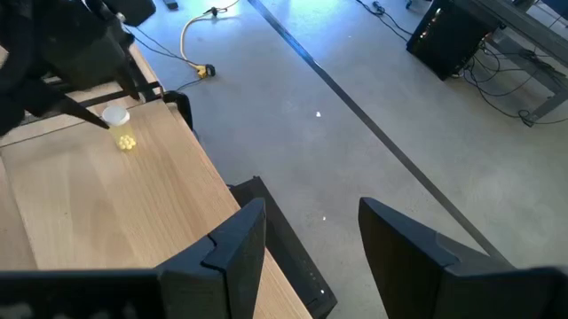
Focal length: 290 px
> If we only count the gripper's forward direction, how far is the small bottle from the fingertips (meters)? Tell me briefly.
0.230 m along the approach axis.
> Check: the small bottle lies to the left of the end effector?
Yes
